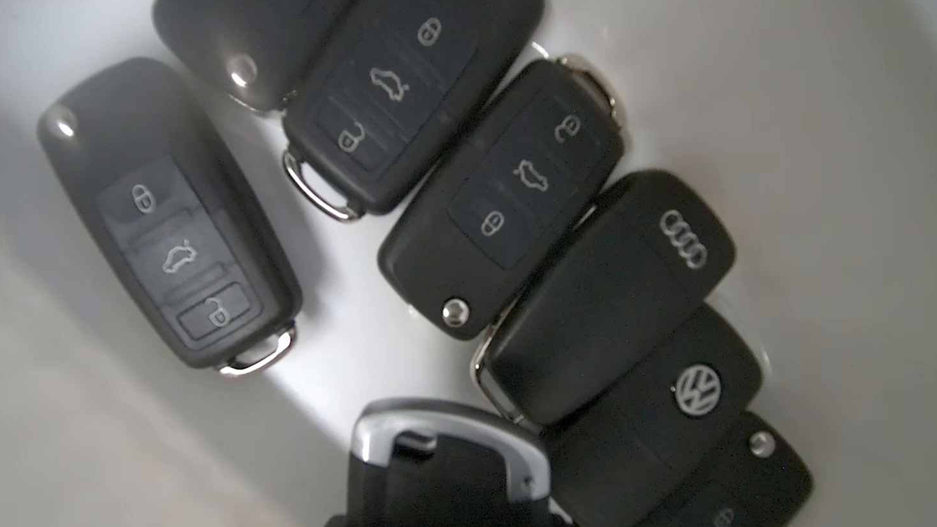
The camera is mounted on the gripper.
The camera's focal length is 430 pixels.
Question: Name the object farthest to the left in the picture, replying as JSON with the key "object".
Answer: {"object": "car key fob"}

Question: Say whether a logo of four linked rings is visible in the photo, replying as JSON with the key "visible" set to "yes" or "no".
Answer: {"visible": "yes"}

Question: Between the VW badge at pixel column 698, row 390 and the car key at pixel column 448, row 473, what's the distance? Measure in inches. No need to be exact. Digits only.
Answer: 3

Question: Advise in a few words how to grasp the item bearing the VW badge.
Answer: Grip gently by its side edges.

